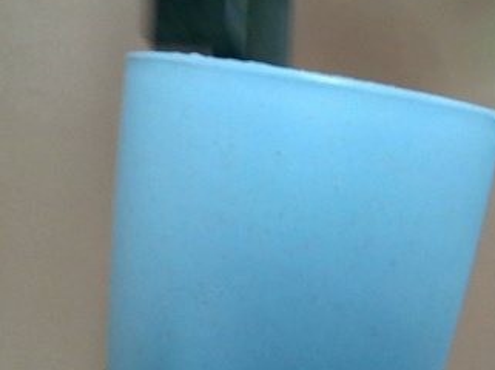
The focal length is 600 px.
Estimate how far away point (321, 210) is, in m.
0.089
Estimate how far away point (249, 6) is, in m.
0.178
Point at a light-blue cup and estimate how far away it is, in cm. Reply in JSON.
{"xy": [299, 208], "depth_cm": 8.9}
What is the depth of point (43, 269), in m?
0.437
